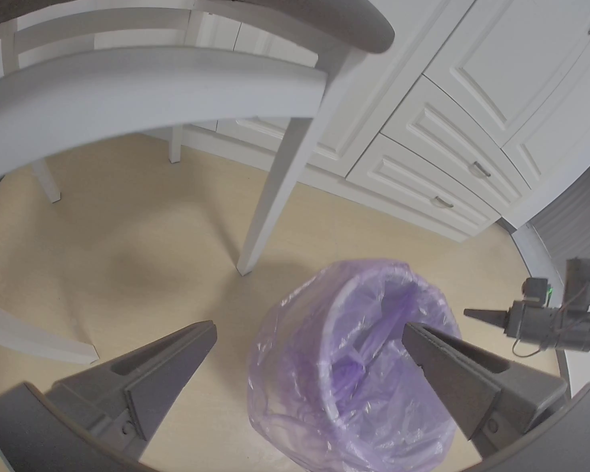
- What's the z-distance of the point at <265, 346> from the camera (inches)? Number only.
= 7.8
- From where the camera is, is the point at <370, 169> the more distant one compared to the point at <293, 56>? Reply YES or NO.
= YES
- How far is the point at <233, 186> from me, looking through this camera (inches)? Number only.
= 21.6
- is the point at <447, 298> closer than 20 in to the camera
Reply YES or NO.
= NO
- So is the point at <494, 205> further from the camera than 60 in, would you say? Reply YES or NO.
= NO
- Find the depth of the point at <175, 155>. [inches] Number only.
= 19.4
- What's the straight distance from the point at <265, 346> over to the point at <293, 56> (inches)? Number only.
= 20.2
- Distance, the point at <370, 169> to the point at <494, 205> (inches)? Number only.
= 24.6
